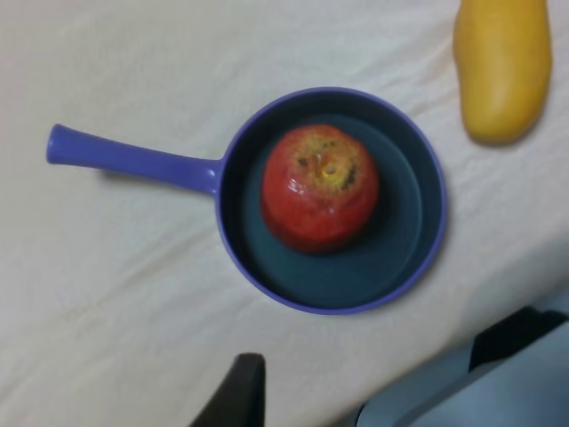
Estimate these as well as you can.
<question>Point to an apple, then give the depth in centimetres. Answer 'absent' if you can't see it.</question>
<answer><319, 189>, 29.5 cm</answer>
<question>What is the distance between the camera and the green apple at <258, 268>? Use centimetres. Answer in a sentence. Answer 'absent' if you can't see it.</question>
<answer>absent</answer>
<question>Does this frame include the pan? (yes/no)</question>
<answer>Yes.</answer>
